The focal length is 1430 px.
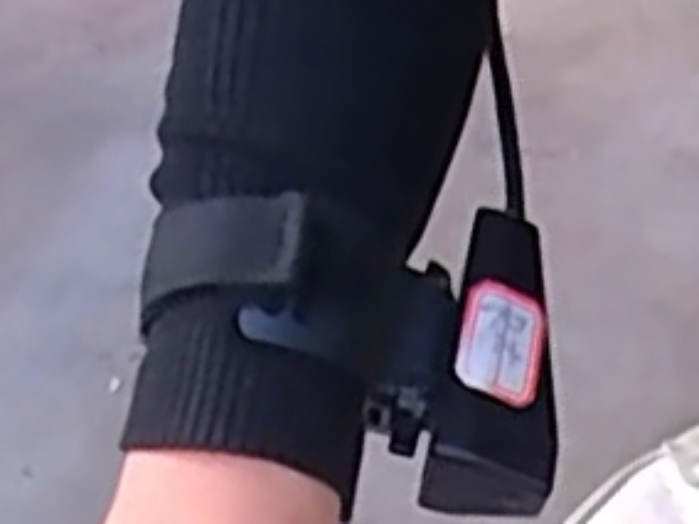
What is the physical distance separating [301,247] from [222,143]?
0.037 metres

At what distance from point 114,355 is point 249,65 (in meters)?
0.271

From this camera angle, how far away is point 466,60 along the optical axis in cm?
35.7

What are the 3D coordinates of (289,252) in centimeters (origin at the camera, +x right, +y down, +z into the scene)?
(-1.3, -0.2, 30.1)

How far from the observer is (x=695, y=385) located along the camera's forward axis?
0.546 m

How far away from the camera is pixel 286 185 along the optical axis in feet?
1.046

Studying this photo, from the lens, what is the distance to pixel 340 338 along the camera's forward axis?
31.4 cm

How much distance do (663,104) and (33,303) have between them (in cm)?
34.3

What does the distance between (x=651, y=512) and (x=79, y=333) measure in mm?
268

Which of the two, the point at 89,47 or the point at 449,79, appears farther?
the point at 89,47

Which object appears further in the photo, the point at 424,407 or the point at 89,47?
the point at 89,47

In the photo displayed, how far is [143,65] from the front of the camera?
33.70 inches

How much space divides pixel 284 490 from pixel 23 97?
0.589 metres

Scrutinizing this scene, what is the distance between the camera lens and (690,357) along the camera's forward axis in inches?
22.02

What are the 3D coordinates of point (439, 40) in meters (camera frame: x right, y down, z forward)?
(0.022, -0.055, 0.353)

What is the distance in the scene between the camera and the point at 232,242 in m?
0.309

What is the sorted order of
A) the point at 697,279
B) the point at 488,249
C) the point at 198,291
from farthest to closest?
the point at 697,279
the point at 488,249
the point at 198,291

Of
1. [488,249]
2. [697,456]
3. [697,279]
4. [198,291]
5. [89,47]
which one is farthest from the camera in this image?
[89,47]

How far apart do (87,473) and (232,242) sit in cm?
23.3

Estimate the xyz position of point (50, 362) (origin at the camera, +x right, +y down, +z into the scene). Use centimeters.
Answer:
(-12.2, 4.1, 57.7)

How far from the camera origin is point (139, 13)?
924mm

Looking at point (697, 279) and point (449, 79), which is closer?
point (449, 79)

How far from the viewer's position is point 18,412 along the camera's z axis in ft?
1.820
